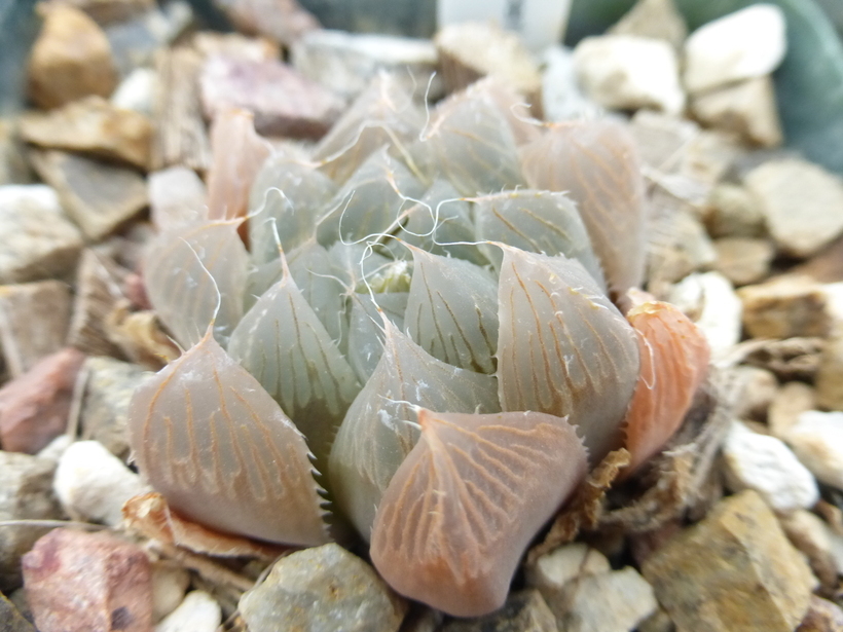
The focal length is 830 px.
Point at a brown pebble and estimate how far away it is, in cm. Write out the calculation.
Location: (70, 59)
Edges: (65, 103), (74, 8)
Size in the image = sqrt((74 - 65)**2 + (103 - 8)**2) = 95 px
Real size ~ 1.1 cm
Depth = focal length * real size / size in the image = 830 * 1.1 / 95 = 9.6 cm
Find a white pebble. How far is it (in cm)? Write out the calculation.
Location: (629, 73)
Edges: (574, 54), (684, 93)
Size in the image = sqrt((684 - 574)**2 + (93 - 54)**2) = 117 px
Real size ~ 1.4 cm
Depth = focal length * real size / size in the image = 830 * 1.4 / 117 = 9.9 cm
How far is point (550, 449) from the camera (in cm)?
5.2
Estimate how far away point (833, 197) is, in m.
0.086
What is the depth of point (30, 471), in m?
0.067
